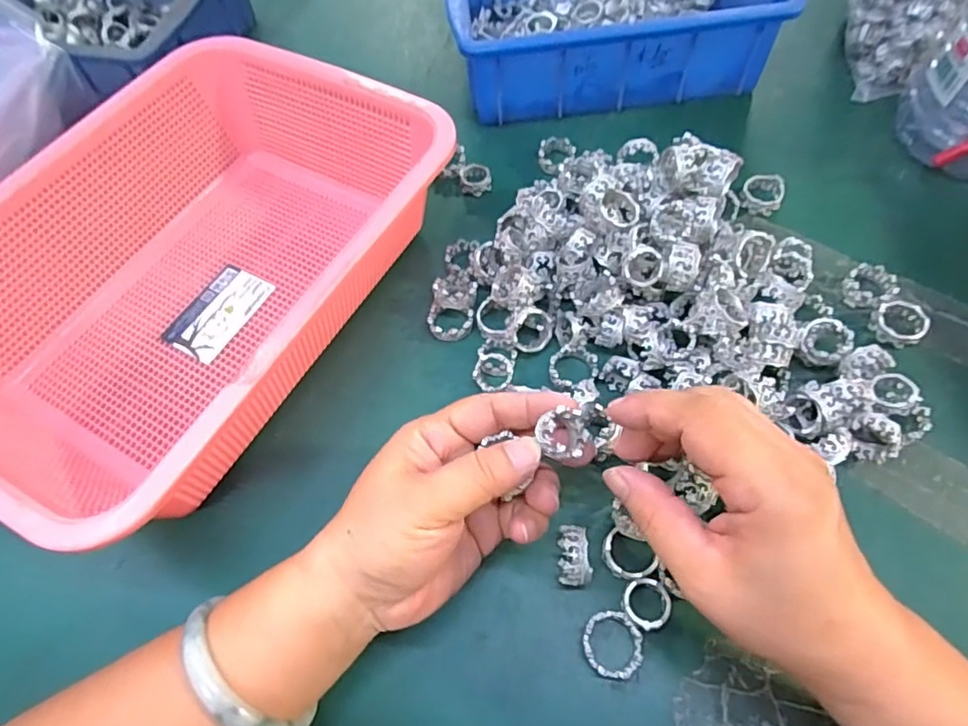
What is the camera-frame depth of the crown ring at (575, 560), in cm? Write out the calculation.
Edge pixels: (574, 525), (575, 588)
True size parallel to the image plane ≈ 3.1 cm
Apparent size = √((575 - 574)² + (588 - 525)²) = 63 px
Focal length ≈ 570 px
Depth = focal length · true size / apparent size = 570 · 3.1 / 63 = 28.0 cm
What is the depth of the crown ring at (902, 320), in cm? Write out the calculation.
Edge pixels: (870, 322), (931, 322)
True size parallel to the image plane ≈ 3.6 cm
Apparent size = 931 - 870 = 61 px
Depth = focal length · true size / apparent size = 570 · 3.6 / 61 = 33.6 cm
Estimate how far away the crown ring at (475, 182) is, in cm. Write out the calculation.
Edge pixels: (475, 163), (475, 197)
True size parallel to the image plane ≈ 2.5 cm
Apparent size = 197 - 163 = 34 px
Depth = focal length · true size / apparent size = 570 · 2.5 / 34 = 41.9 cm
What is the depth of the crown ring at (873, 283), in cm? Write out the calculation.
Edge pixels: (840, 285), (899, 285)
True size parallel to the image plane ≈ 3.6 cm
Apparent size = 899 - 840 = 59 px
Depth = focal length · true size / apparent size = 570 · 3.6 / 59 = 34.8 cm
